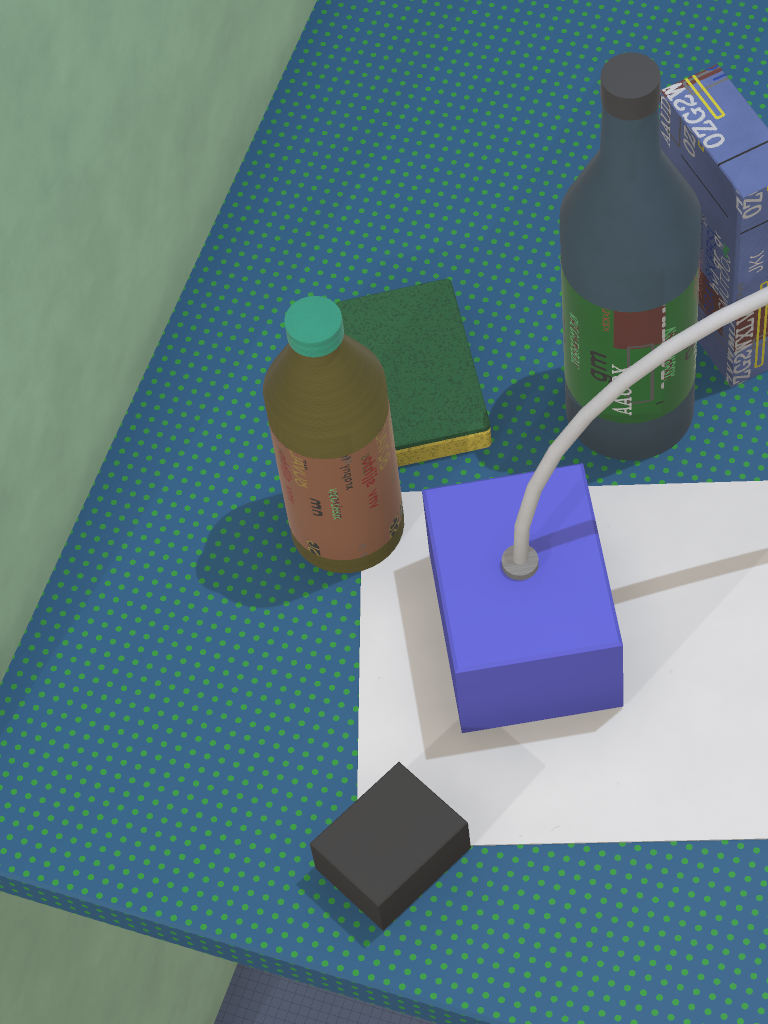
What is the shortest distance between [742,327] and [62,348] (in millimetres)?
390

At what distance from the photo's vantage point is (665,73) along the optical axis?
5.800 ft

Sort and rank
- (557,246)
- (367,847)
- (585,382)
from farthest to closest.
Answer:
(557,246), (585,382), (367,847)

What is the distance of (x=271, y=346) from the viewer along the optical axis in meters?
1.680

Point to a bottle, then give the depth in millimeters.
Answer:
[333, 442], 1473 millimeters

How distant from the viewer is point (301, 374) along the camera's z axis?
145.1 centimetres

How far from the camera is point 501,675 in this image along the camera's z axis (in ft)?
4.853

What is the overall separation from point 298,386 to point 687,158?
26.2 centimetres

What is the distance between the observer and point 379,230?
1.720 metres

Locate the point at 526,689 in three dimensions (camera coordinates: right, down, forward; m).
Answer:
(0.077, 0.096, 1.497)

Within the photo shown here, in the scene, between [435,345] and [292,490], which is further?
[435,345]

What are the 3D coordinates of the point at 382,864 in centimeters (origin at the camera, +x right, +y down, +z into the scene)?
(-0.1, 18.6, 145.8)

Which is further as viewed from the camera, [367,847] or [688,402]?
[688,402]

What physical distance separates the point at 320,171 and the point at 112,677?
376mm

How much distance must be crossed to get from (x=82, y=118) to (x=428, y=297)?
27.4 centimetres

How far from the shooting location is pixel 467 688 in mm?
1486

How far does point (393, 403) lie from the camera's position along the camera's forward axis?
5.321 feet

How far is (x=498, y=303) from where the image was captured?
5.524 ft
